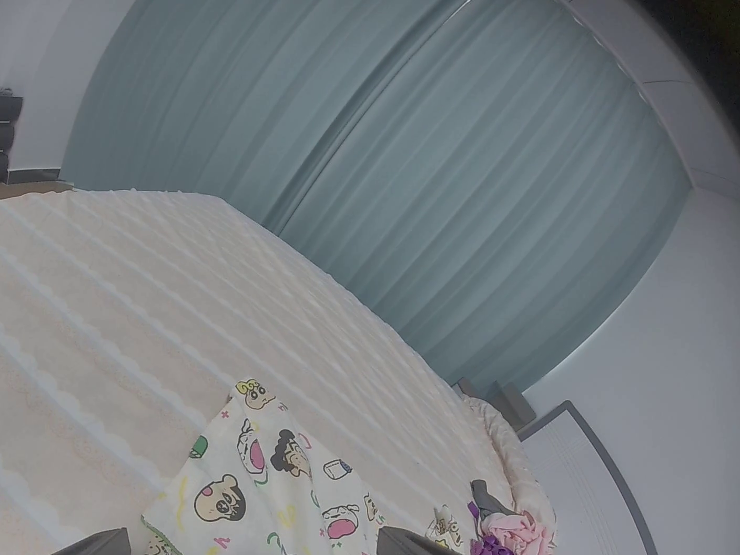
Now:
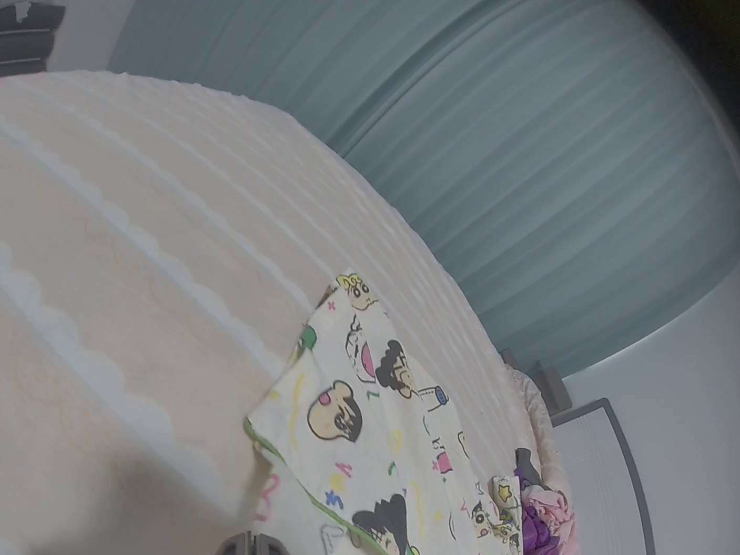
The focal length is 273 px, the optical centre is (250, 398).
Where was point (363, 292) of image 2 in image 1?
[259, 394]
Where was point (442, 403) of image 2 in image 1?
[347, 472]
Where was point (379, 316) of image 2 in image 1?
[274, 411]
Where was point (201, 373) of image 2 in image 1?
[111, 490]
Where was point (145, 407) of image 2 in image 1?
[75, 517]
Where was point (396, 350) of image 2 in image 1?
[286, 437]
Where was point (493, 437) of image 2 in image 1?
[433, 481]
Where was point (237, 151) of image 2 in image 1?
[160, 272]
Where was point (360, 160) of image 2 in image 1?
[297, 233]
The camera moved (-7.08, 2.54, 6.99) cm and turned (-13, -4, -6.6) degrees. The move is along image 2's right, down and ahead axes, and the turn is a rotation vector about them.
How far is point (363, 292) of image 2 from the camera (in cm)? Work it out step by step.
Match in image 1: (259, 394)
Lens distortion: too large to triangulate
Estimated depth: about 24.4 cm
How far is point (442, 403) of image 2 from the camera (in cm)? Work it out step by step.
Match in image 1: (347, 472)
Lens distortion: too large to triangulate
Estimated depth: about 24.1 cm
